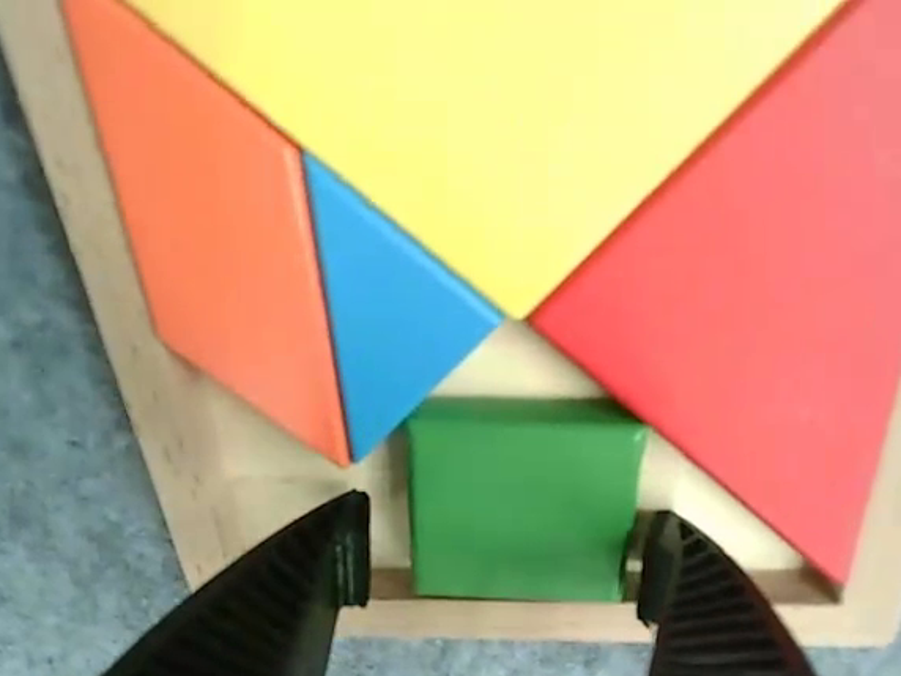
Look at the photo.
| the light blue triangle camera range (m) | 0.095 |
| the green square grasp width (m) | 0.035 |
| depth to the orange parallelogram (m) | 0.094 |
